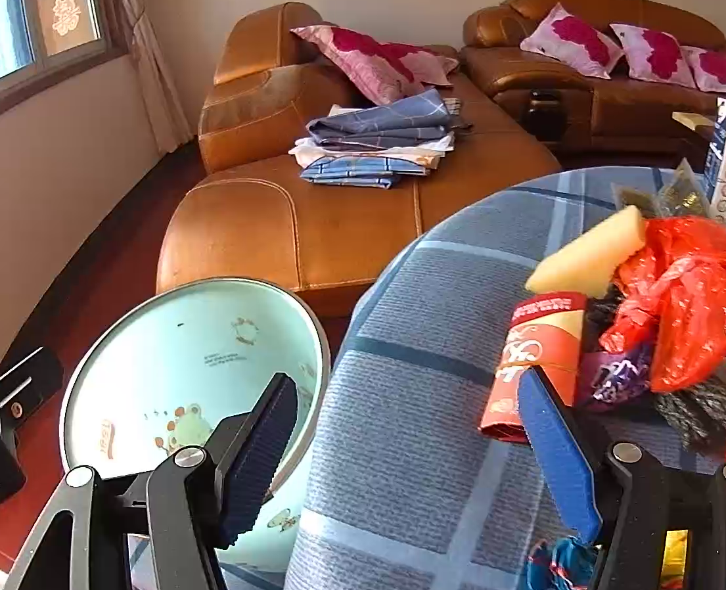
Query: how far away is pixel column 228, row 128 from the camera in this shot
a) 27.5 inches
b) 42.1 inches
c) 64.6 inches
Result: b
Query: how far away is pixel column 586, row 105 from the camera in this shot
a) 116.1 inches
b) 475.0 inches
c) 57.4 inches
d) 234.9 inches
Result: c
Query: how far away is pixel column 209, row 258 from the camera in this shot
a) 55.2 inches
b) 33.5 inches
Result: b
